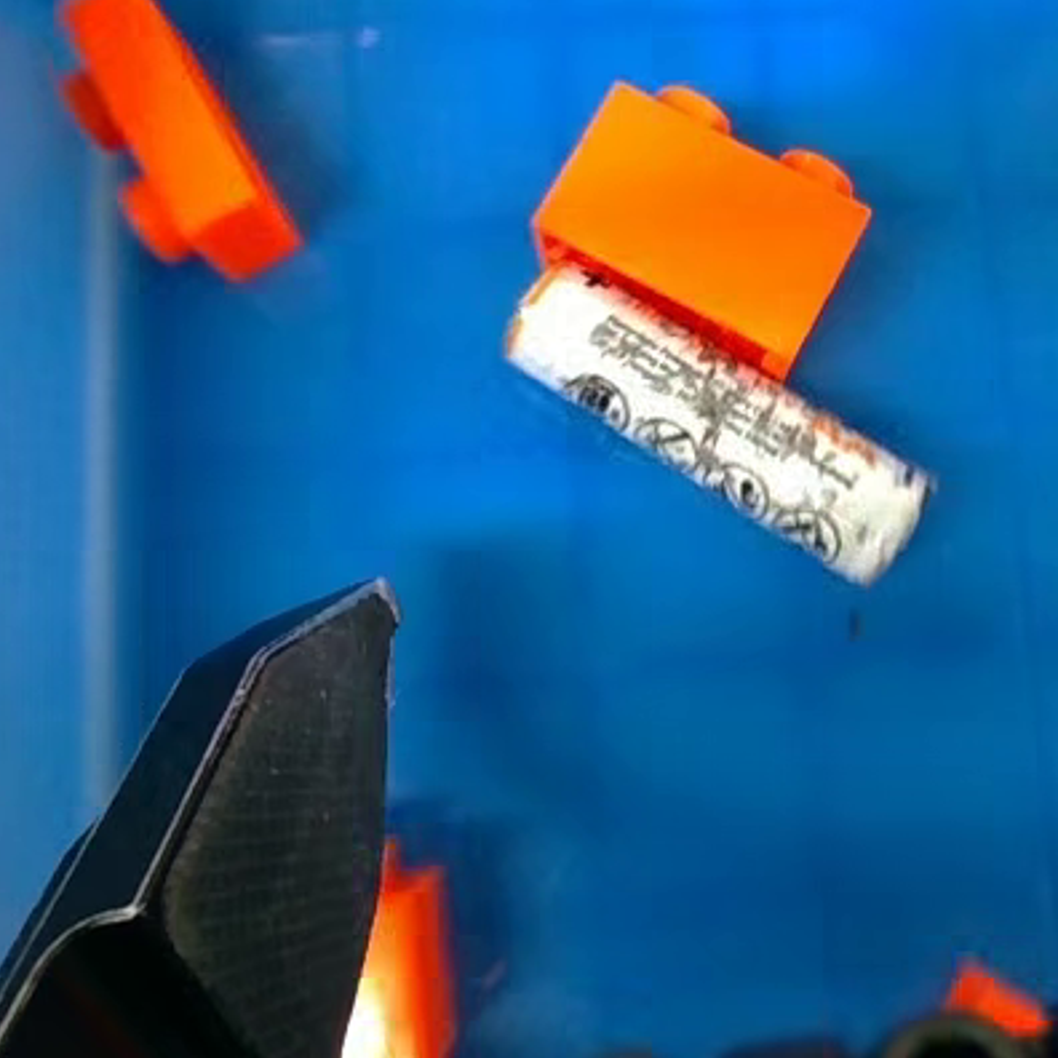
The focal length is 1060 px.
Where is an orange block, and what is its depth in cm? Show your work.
Location: (703, 231)
Endpoints: (573, 154), (834, 284)
Apparent size = sqrt((834 - 573)**2 + (284 - 154)**2) = 292 px
Actual size ~ 3.2 cm
Distance from the camera = focal length * actual size / apparent size = 1060 * 3.2 / 292 = 11.6 cm
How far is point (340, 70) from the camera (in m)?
0.126
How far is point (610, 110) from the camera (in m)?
0.115
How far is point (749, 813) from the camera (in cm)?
11.8
